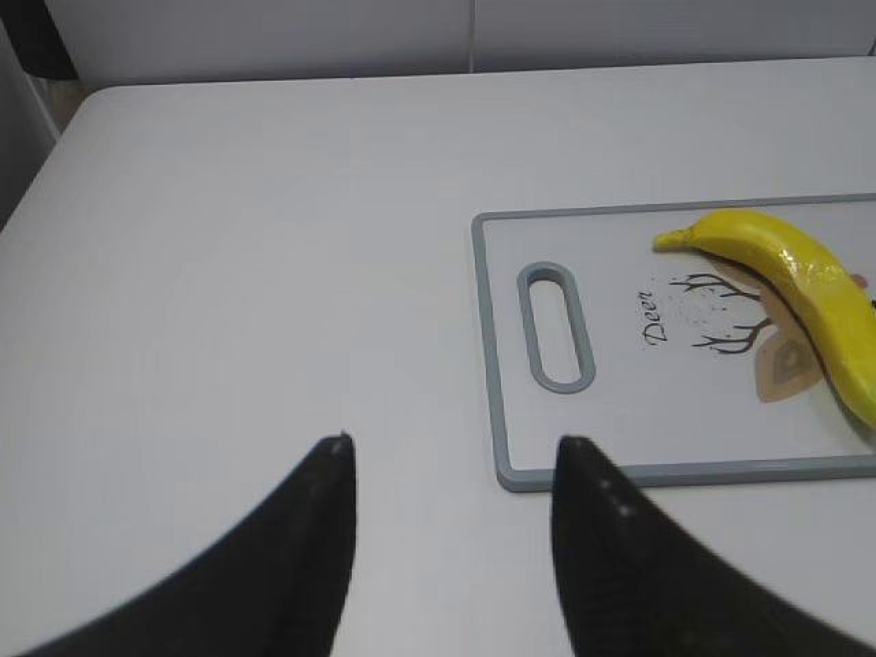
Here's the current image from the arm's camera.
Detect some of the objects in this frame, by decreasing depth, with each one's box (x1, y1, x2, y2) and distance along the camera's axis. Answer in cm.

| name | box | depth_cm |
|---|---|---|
| white cutting board | [482, 201, 876, 469] | 40.4 |
| yellow banana | [653, 209, 876, 427] | 40.2 |

